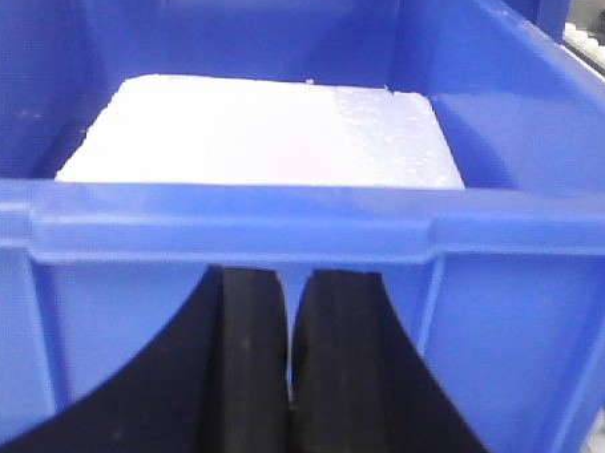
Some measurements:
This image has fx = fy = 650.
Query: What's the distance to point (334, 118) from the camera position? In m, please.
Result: Somewhere near 0.477 meters.
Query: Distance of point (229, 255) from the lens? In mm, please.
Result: It's 195 millimeters away.
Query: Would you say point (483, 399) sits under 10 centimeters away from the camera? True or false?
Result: false
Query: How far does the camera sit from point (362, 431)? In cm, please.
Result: Roughly 8.2 centimeters from the viewpoint.
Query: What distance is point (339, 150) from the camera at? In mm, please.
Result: 436 millimeters from the camera.
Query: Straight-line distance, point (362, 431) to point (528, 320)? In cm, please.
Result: It comes to 18.8 centimeters.
